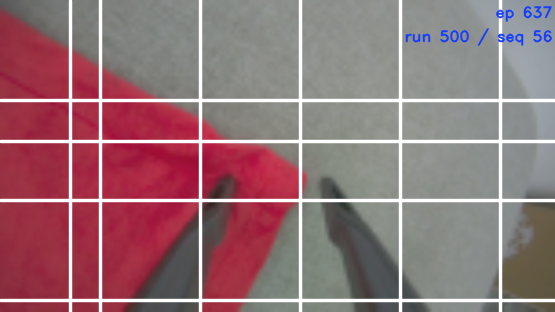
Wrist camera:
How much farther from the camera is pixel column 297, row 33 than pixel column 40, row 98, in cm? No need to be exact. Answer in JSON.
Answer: {"value_cm": 4}
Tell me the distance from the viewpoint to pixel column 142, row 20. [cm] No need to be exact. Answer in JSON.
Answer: {"value_cm": 9}
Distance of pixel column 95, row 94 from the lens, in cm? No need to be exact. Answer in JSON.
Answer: {"value_cm": 8}
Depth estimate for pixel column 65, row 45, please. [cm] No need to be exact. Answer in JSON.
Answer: {"value_cm": 8}
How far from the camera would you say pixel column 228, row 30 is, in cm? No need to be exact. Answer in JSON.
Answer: {"value_cm": 10}
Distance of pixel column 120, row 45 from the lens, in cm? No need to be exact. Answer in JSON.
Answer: {"value_cm": 8}
